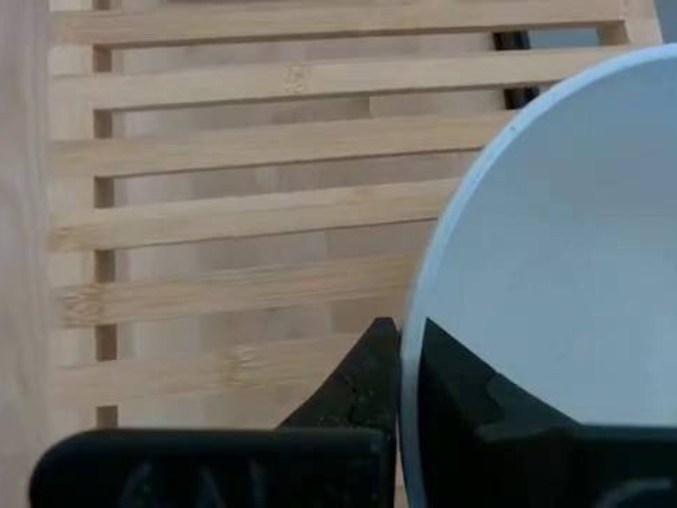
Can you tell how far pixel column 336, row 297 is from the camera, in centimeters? 16.2 centimeters
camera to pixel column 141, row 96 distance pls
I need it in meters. 0.174 meters
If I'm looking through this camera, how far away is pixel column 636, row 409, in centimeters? 13.9 centimeters
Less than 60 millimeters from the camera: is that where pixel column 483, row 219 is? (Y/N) N
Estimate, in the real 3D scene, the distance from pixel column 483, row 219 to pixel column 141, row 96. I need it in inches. 5.4 inches
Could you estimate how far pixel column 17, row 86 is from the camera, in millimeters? 346 millimeters
